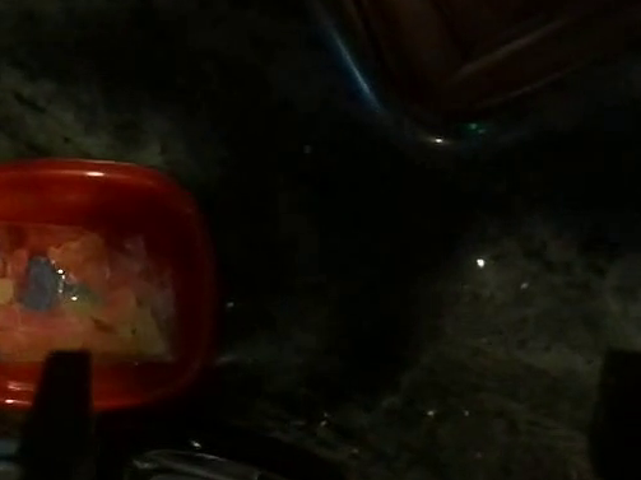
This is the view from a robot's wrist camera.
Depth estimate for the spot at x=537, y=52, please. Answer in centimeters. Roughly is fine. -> Approx. 43 centimeters.
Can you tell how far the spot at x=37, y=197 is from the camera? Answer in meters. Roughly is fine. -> Approx. 0.43 meters.
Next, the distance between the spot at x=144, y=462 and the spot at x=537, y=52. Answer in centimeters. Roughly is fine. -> Approx. 27 centimeters.
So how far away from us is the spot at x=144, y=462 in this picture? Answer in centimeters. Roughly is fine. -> Approx. 48 centimeters.
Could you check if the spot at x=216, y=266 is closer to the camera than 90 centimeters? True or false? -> True.
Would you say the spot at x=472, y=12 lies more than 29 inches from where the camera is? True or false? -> False.
